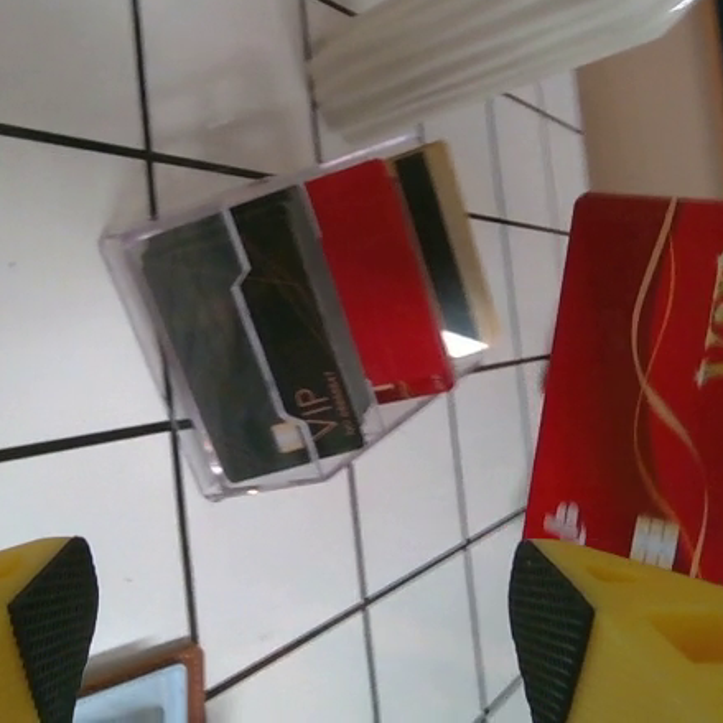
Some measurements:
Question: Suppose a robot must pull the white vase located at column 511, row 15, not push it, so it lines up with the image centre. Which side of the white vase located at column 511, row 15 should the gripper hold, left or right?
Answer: left

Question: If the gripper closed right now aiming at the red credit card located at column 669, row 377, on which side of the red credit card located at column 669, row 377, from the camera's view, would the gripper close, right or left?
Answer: left

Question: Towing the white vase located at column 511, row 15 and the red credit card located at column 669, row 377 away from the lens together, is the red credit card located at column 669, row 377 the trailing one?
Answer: yes

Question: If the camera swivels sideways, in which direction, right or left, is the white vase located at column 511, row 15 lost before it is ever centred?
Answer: left

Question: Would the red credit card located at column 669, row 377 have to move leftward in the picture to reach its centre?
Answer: yes

